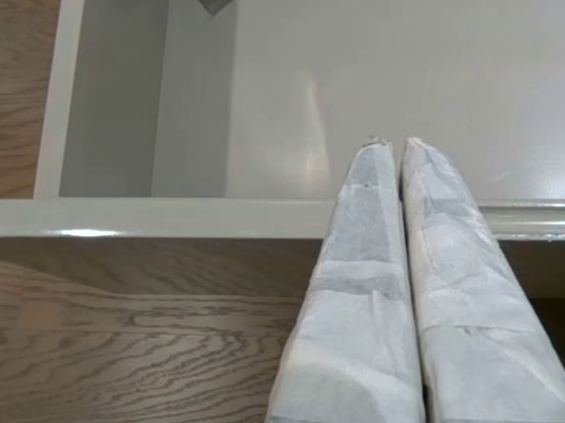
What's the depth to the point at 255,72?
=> 55.1 cm
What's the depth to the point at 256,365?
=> 88.0 cm
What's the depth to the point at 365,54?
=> 54.2 cm
